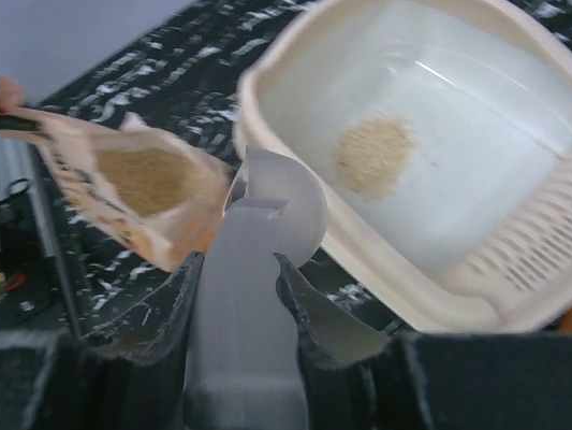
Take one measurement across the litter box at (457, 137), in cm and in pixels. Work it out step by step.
True size ≈ 27.2 cm
Opposite edges: (336, 260), (556, 39)
Size in the image = √((556 - 336)² + (260 - 39)²) = 312 px
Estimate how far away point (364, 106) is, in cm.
53.2
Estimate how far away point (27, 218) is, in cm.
63.1
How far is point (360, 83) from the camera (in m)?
0.545
